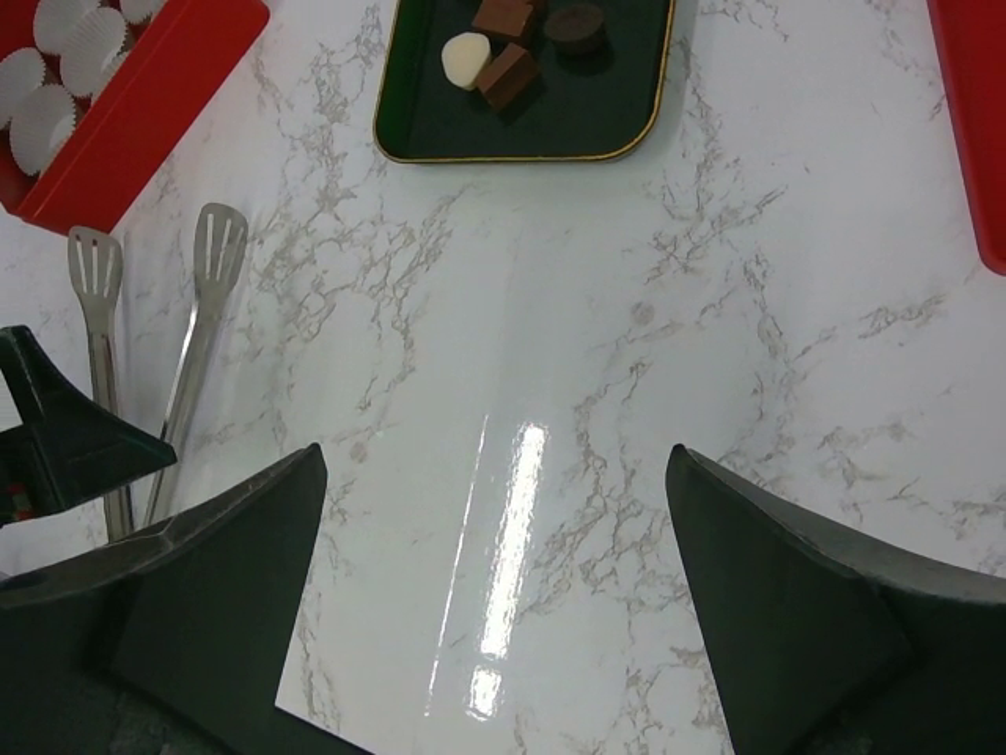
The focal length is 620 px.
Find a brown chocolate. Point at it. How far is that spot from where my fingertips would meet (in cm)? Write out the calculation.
Where the fingertips would meet: at (492, 465), depth ≈ 14.9 cm
Brown chocolate: at (511, 71), depth ≈ 36.5 cm
Ahead = object depth − fingertip depth = 36.5 − 14.9 = 21.6 cm
Right of the fingertips ≈ 0.9 cm
Down from the fingertips ≈ -20.4 cm
Straight-line distance = √(ahead² + right² + down²) = √(21.6² + 0.9² + (-20.4)²) = 29.7 cm
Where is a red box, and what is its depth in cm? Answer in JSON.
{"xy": [194, 43], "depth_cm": 45.0}
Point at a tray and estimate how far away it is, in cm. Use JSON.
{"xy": [591, 109], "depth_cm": 36.3}
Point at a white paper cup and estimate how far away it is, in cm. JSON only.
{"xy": [43, 121], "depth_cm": 51.4}
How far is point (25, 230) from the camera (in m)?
0.55
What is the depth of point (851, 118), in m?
0.31
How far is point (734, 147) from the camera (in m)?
0.33
